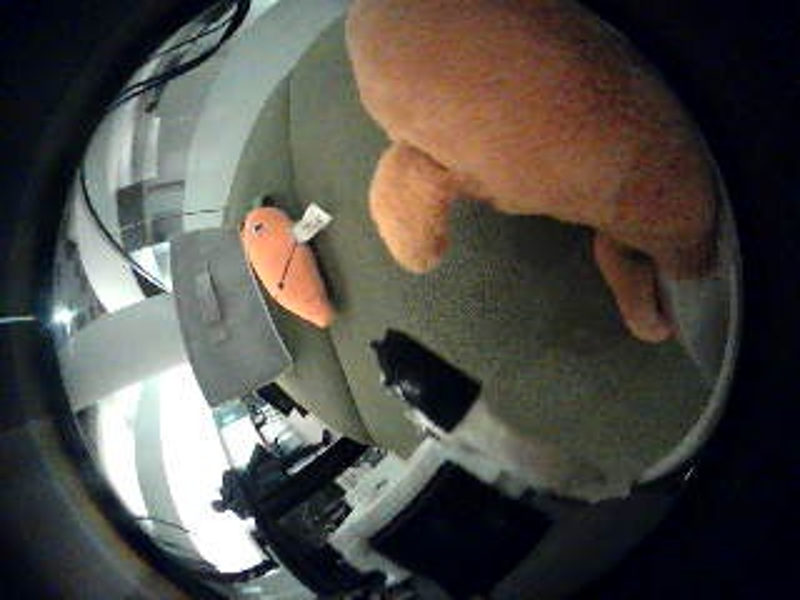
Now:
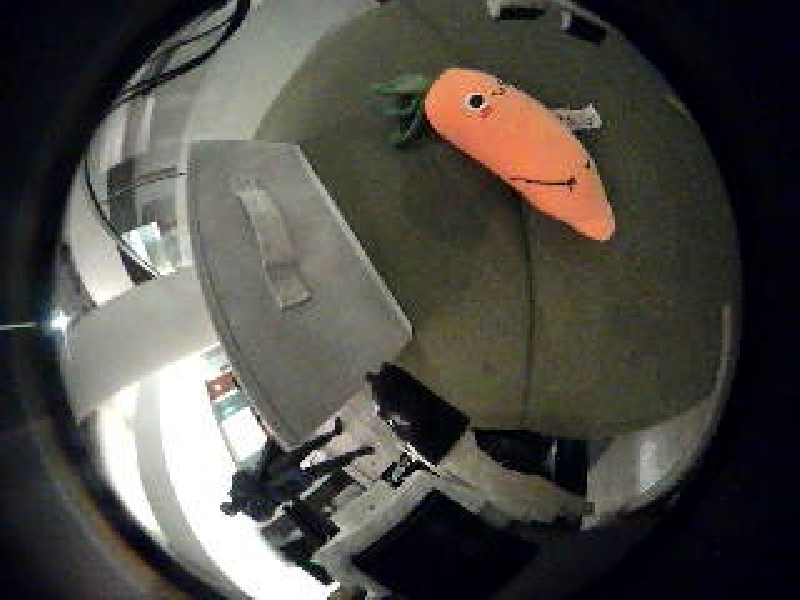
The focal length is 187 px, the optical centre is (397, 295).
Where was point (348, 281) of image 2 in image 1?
[251, 328]
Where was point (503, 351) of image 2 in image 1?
[332, 383]
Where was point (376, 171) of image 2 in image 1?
hidden
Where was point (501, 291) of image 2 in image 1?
[317, 344]
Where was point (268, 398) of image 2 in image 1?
[204, 382]
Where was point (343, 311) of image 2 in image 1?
[245, 346]
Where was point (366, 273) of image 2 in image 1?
[265, 322]
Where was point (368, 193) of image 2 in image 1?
hidden
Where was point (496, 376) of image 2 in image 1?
[337, 400]
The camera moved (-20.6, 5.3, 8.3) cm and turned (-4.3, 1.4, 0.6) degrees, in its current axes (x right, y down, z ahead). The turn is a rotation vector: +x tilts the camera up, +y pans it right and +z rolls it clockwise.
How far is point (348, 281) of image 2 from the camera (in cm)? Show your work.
Same point in image 1: (251, 328)
Lens distortion: too large to triangulate
Depth ≈ 18.1 cm
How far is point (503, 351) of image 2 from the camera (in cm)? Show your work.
Same point in image 1: (332, 383)
Lens distortion: too large to triangulate
Depth ≈ 17.1 cm
